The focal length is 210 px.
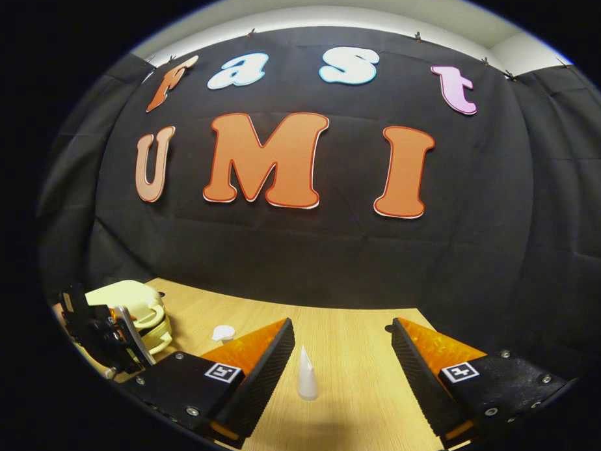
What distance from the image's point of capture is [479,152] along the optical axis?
0.465 meters

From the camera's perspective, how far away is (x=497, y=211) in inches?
18.85

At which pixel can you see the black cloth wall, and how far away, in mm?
(338, 252), 593 mm

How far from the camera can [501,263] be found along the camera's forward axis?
0.502m

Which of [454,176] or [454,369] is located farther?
[454,176]

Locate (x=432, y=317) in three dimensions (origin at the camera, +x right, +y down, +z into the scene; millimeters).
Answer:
(478, 396, 601)

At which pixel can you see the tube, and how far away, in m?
(307, 382), 0.240 m

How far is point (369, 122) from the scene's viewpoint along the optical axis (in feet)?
1.639

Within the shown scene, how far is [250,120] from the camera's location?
1.754ft

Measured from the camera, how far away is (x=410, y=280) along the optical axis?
1.921ft

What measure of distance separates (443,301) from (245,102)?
1.019 m

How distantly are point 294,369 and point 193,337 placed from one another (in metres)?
0.291

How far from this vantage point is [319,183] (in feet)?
1.807

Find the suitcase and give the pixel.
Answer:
(130, 307)

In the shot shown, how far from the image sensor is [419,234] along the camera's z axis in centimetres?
54.8

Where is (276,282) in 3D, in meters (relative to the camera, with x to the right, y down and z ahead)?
(-0.081, 0.206, 0.649)

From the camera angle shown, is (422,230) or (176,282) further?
(176,282)

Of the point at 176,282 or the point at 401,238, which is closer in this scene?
the point at 401,238

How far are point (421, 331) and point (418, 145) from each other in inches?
22.90

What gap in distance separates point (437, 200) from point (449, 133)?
259 millimetres
